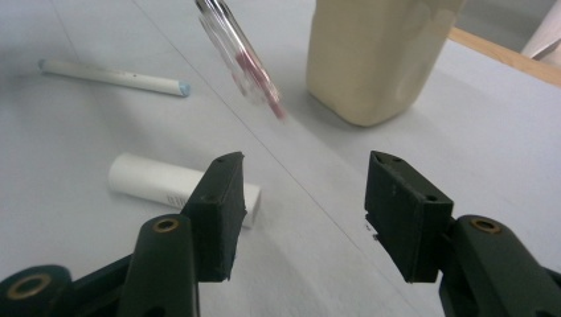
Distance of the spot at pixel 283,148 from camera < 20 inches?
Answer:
Yep
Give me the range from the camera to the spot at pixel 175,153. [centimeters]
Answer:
Close to 20.8 centimeters.
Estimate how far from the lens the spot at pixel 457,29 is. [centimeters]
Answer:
It's 43.1 centimeters away.
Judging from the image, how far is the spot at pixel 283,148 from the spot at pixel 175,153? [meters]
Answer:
I get 0.079 meters.
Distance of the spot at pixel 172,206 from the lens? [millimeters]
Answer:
Approximately 176 millimeters.
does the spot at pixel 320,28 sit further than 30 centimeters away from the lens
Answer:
Nope
